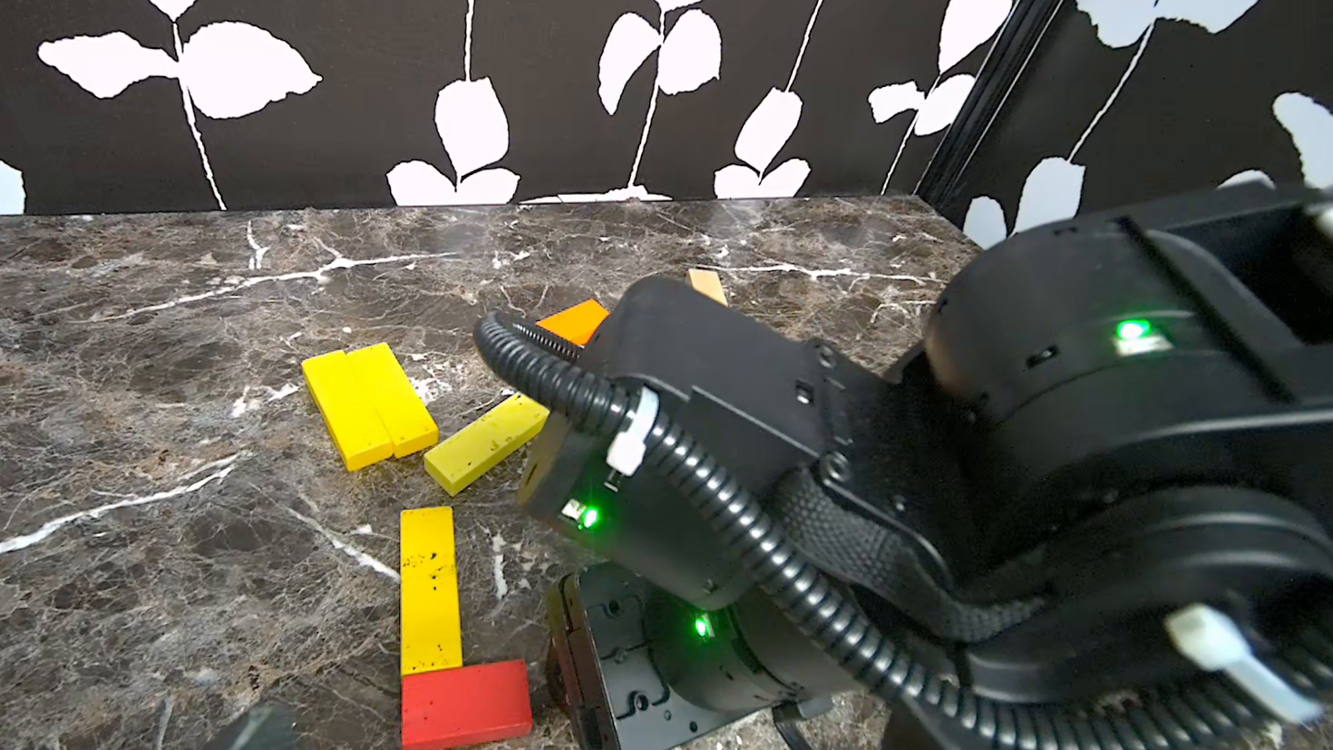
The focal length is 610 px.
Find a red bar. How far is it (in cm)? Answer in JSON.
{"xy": [464, 706], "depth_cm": 28.8}
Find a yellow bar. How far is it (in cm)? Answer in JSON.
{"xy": [428, 528], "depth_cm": 35.2}
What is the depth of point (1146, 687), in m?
0.106
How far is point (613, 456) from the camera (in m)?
0.125
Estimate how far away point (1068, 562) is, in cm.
10.6
